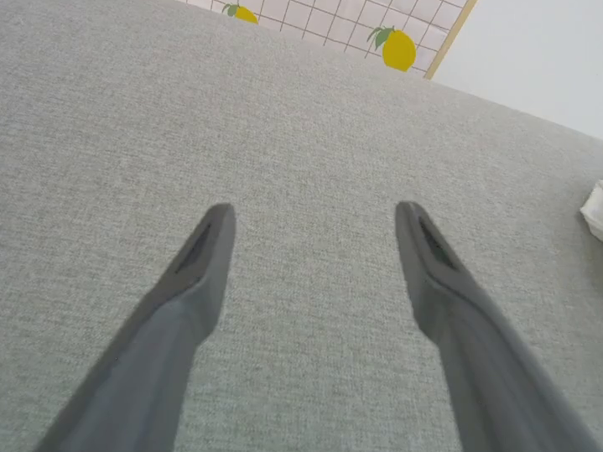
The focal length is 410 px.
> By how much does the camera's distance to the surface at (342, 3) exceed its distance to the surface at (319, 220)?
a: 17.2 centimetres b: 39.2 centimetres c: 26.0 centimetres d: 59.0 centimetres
d
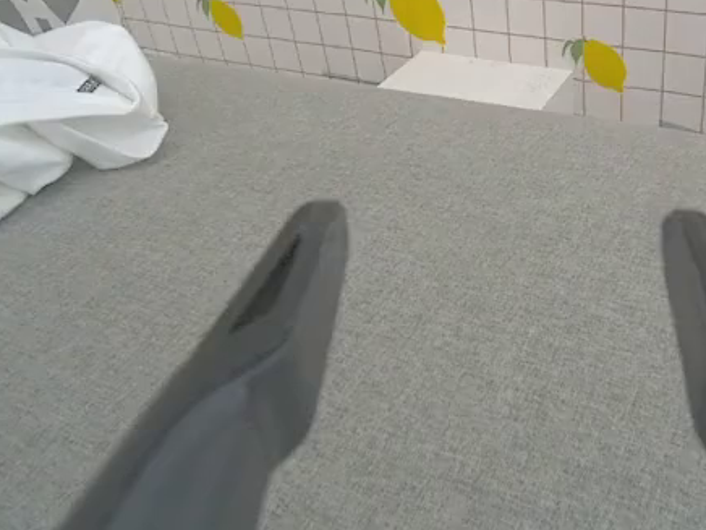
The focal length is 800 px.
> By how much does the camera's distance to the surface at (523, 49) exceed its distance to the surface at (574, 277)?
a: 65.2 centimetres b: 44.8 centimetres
a
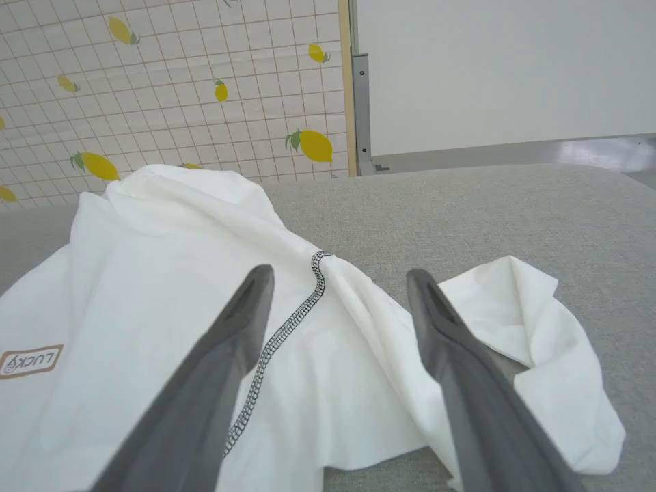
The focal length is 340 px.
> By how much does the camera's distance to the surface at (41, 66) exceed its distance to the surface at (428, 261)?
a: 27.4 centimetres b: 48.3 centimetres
b
